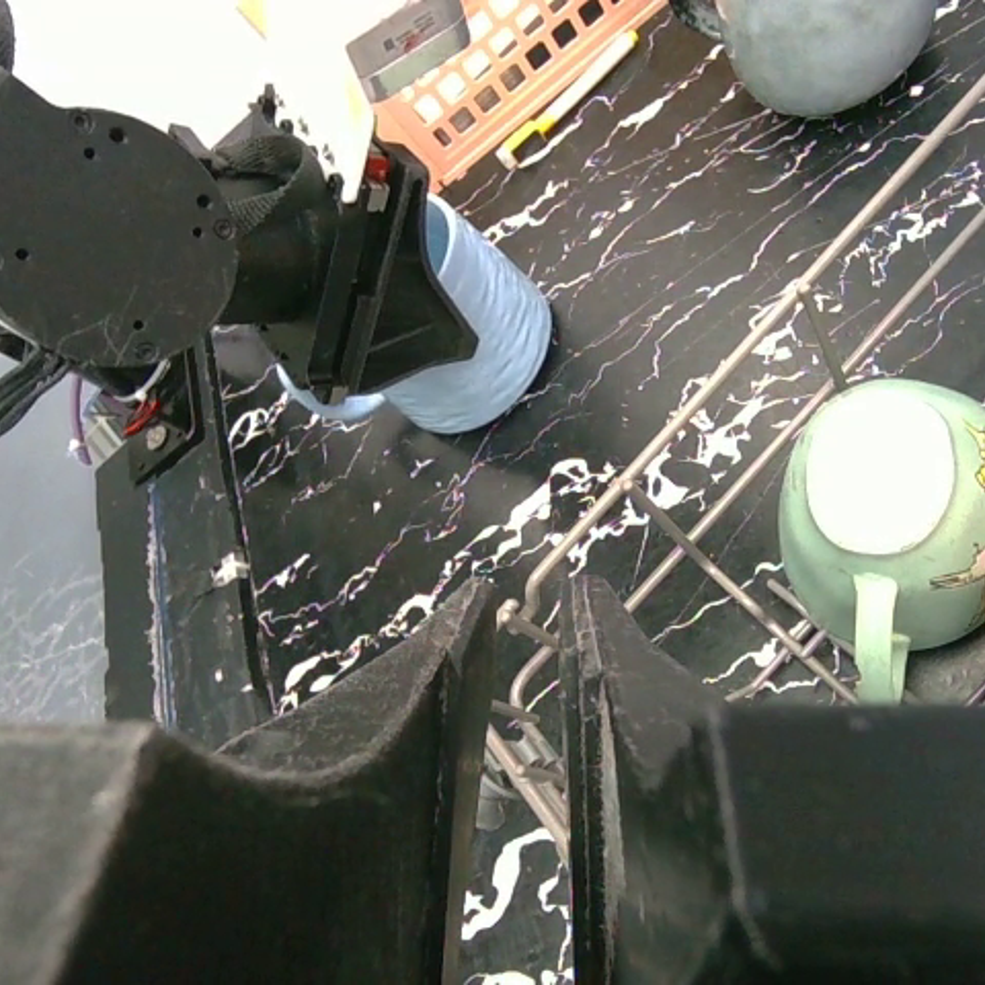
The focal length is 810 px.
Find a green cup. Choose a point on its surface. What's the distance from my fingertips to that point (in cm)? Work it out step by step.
Where the fingertips would meet: at (528, 591), depth ≈ 14.9 cm
Green cup: at (910, 477), depth ≈ 23.2 cm
Forward = object depth - fingertip depth = 23.2 - 14.9 = 8.3 cm
Right of the fingertips ≈ 10.6 cm
Down from the fingertips ≈ -2.3 cm
Distance = sqrt(forward^2 + right^2 + down^2) = sqrt(8.3^2 + 10.6^2 + (-2.3)^2) = 13.7 cm
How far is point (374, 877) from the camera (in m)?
0.06
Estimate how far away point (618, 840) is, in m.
0.07
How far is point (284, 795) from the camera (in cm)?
4.3
